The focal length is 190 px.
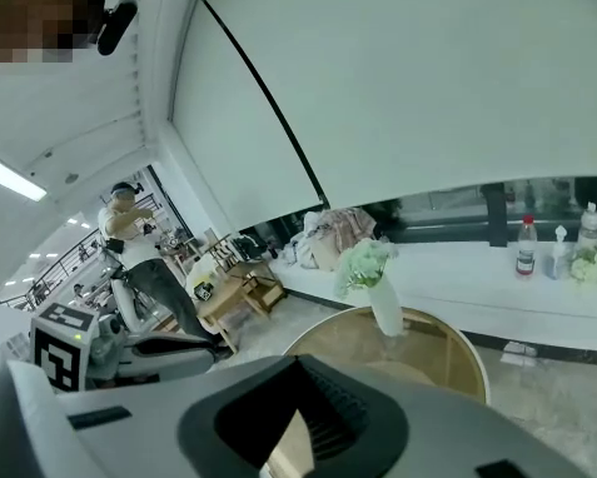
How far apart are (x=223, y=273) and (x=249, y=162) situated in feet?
3.551

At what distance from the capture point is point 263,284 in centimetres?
229.9

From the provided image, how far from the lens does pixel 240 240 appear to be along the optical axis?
1.675 m

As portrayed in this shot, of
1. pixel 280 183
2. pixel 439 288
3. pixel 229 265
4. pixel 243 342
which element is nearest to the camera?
pixel 439 288

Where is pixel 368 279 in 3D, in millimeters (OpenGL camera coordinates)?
(163, -92, -413)

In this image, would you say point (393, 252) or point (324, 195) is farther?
point (324, 195)

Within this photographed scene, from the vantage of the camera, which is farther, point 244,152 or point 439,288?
point 244,152

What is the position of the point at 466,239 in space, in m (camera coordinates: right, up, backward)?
(0.798, 0.021, -0.728)

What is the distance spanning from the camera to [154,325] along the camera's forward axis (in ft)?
8.640

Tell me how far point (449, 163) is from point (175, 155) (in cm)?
287.4

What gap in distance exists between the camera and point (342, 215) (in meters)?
1.017

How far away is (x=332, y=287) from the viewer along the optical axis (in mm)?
1231

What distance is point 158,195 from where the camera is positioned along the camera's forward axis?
173.77 inches

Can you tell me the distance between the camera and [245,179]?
168.3 cm

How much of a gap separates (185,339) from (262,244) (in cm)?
155.5

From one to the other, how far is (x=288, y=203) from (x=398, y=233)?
804mm

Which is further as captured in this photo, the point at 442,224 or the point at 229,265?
the point at 229,265

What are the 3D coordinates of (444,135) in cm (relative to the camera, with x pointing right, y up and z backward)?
(52.4, 39.3, -55.3)

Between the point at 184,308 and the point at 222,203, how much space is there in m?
1.521

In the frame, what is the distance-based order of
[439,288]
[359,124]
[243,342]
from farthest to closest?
[243,342]
[359,124]
[439,288]

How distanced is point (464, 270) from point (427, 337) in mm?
365

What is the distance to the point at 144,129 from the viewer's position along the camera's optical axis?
229.3 cm

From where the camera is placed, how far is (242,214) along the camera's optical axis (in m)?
2.165
